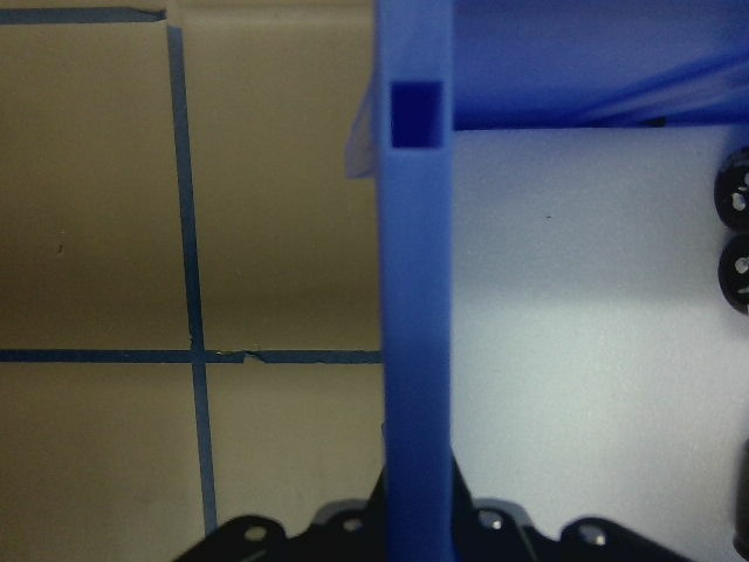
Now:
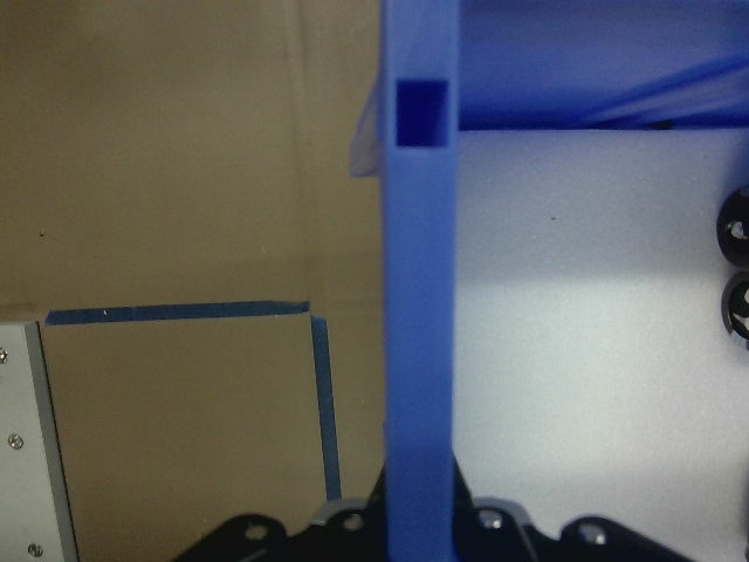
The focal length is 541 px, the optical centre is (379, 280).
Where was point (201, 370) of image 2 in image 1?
[60, 78]
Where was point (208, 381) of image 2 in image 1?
[67, 89]
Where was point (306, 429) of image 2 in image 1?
[160, 141]
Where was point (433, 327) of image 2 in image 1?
moved
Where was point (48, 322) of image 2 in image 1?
out of view
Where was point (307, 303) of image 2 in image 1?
[162, 12]
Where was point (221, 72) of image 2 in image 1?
out of view
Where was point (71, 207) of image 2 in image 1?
out of view
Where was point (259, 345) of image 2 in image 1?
[116, 54]
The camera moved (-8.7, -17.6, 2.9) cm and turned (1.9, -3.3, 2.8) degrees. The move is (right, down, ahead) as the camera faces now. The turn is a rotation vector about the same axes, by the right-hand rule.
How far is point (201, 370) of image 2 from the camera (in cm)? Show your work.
In image 1: (60, 78)
Lens distortion: small
With the camera's turn undone = (60, 78) rotated by (-1.9, 3.3, -2.8) degrees = (95, 119)
Shift in y = 119 - 370 = -251 px
Pixels from centre = 119 - 280 = -161 px
Depth = (focal length × move down - pixels from centre × move ahead) / shift = (541 × (-17.6) - (-161) × 2.9) / (-251) = (-9521.6 - (-466.9)) / (-251) = -9054.7 / (-251) = 36.1 cm
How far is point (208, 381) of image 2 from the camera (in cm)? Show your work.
In image 1: (67, 89)
Lens distortion: small
With the camera's turn undone = (67, 89) rotated by (-1.9, 3.3, -2.8) degrees = (102, 128)
Shift in y = 128 - 381 = -253 px
Pixels from centre = 128 - 280 = -152 px
Depth = (focal length × move down - pixels from centre × move ahead) / shift = (541 × (-17.6) - (-152) × 2.9) / (-253) = (-9521.6 - (-440.8)) / (-253) = -9080.8 / (-253) = 35.9 cm
